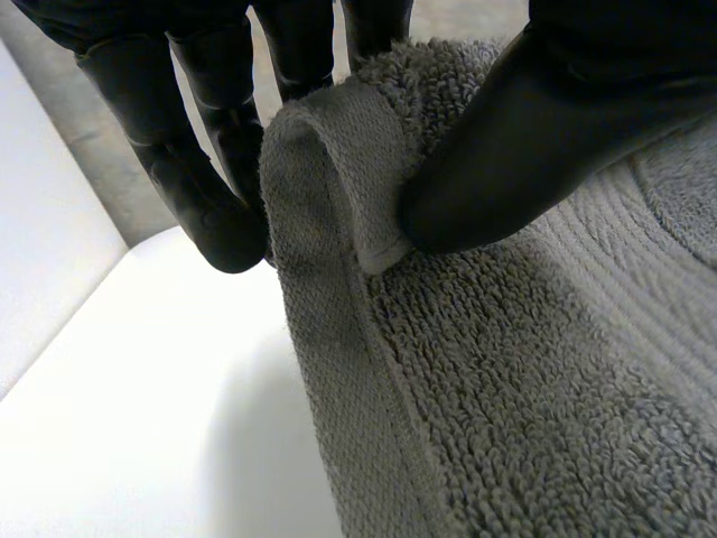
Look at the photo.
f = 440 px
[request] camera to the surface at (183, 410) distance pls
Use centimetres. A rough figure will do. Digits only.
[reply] 22
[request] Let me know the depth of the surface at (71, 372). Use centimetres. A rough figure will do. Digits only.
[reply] 30
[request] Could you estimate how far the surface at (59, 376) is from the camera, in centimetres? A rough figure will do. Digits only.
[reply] 31
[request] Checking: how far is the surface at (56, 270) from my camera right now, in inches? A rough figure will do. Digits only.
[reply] 16
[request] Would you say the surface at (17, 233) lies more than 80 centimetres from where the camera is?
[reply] nope
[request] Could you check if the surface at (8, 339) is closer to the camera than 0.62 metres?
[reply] yep
